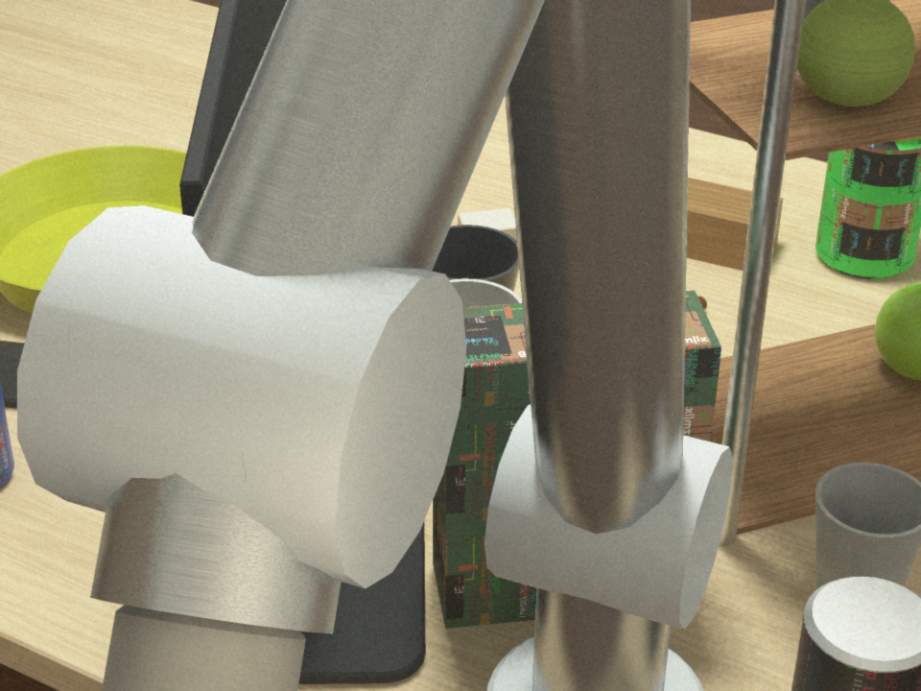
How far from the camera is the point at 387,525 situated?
1.731ft

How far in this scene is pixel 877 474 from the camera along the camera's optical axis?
3.617ft

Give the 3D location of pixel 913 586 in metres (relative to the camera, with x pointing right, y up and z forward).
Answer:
(0.296, -0.158, 1.129)

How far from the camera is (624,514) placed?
2.821ft

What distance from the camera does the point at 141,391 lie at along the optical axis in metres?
0.498

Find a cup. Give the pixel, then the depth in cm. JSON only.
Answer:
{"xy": [869, 511], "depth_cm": 111.5}

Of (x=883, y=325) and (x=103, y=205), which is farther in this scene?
(x=103, y=205)

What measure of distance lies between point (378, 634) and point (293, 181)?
610 mm

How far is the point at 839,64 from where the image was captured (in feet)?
3.329

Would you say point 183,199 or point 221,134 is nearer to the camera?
point 183,199

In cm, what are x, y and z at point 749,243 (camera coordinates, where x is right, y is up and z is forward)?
(17.2, 6.1, 103.0)

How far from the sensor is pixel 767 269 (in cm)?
103.7

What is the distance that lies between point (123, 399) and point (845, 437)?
84.2cm

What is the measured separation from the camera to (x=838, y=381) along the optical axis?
1.308 meters

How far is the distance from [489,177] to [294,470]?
1.107m

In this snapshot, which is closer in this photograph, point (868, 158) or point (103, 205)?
point (868, 158)

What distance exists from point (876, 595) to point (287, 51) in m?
0.570

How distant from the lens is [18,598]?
1.114 m
